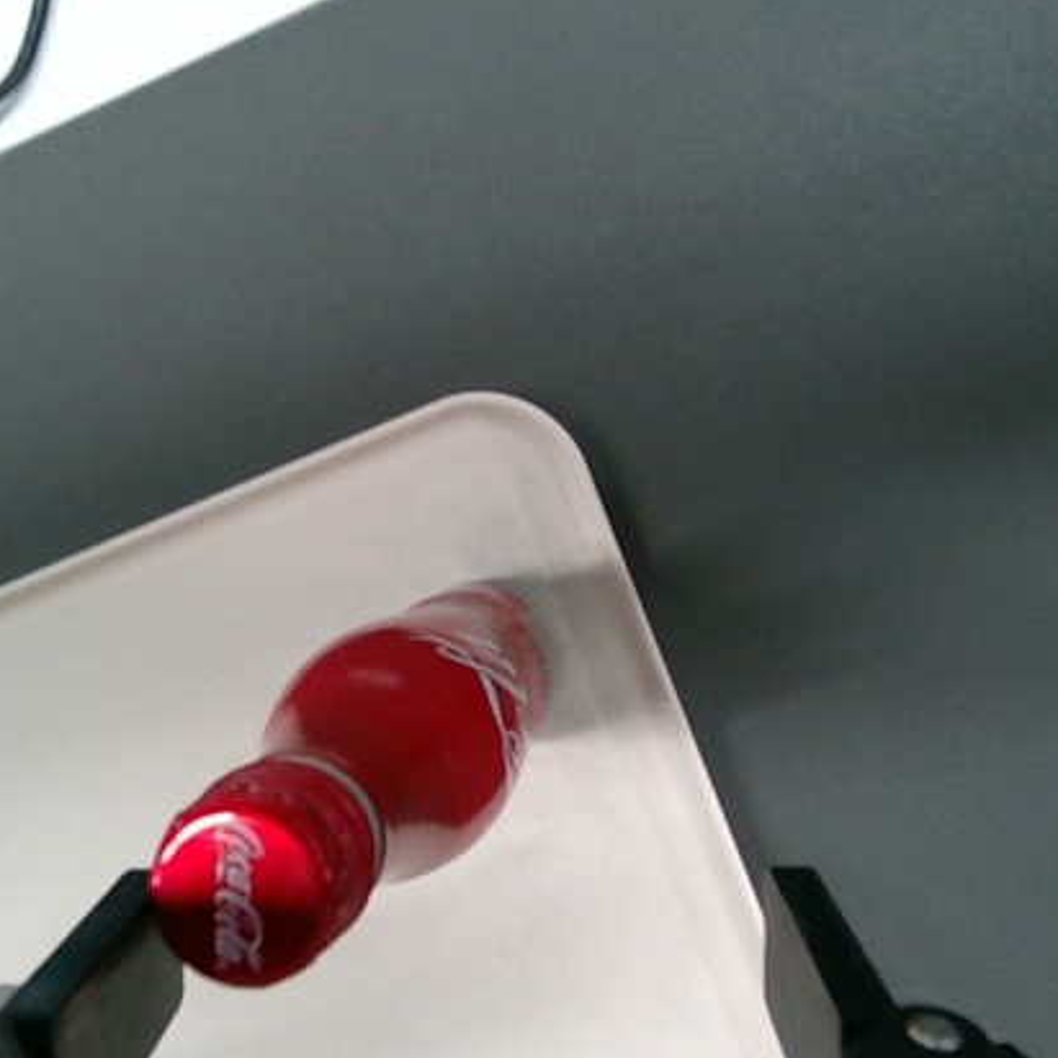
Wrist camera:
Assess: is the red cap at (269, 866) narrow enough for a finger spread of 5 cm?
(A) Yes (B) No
(A)
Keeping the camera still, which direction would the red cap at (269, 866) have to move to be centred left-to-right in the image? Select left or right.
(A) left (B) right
(B)
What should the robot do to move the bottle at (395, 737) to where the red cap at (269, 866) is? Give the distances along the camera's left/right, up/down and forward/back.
1.1 cm left / 0.9 cm down / 4.2 cm back
